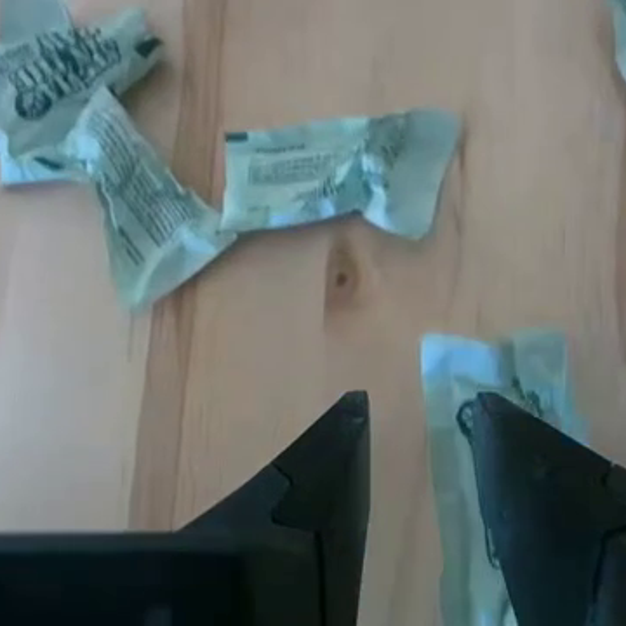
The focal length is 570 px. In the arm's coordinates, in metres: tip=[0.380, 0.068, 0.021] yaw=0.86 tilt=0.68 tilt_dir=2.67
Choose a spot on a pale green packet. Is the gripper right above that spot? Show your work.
Pale green packet: pixel (515, 366)
Going straight down, the gripper lands at: (429, 422)
Gap right in the image ≈ 0.018 m
Gap up in the image ≈ 0.010 m
Image right, in the arm's axes = (cos(yaw), sin(yaw)) = (cos(0.86), sin(0.86)) = (0.652, 0.758)
Image up, in the arm's axes = (-sin(yaw), cos(yaw)) = (-0.758, 0.652)
Move = gap right × image right + gap up × image up = 0.018 × (0.652, 0.758) + 0.010 × (-0.758, 0.652) = (0.004, 0.020) m
New position = tip + move = (0.380, 0.068) + (0.004, 0.020) = (0.384, 0.088) m
Length of the move = √(0.004² + 0.020²) = 0.02040 m
Lined up (within 0.02 m)? 0.02040 ≥ 0.02, so no
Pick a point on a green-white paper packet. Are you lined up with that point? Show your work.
Green-white paper packet: pixel (329, 167)
Going straight down, the gripper lands at: (429, 422)
Gap right in the image ≈ -0.021 m
Gap up in the image ≈ 0.058 m
Image right, in the arm's axes = (cos(yaw), sin(yaw)) = (cos(0.86), sin(0.86)) = (0.652, 0.758)
Image up, in the arm's axes = (-sin(yaw), cos(yaw)) = (-0.758, 0.652)
Move = gap right × image right + gap up × image up = -0.021 × (0.652, 0.758) + 0.058 × (-0.758, 0.652) = (-0.058, 0.022) m
New position = tip + move = (0.380, 0.068) + (-0.058, 0.022) = (0.322, 0.090) m
Length of the move = √((-0.058)² + 0.022²) = 0.062 m
Lined up (within 0.02 m)? 0.062 ≥ 0.02, so no
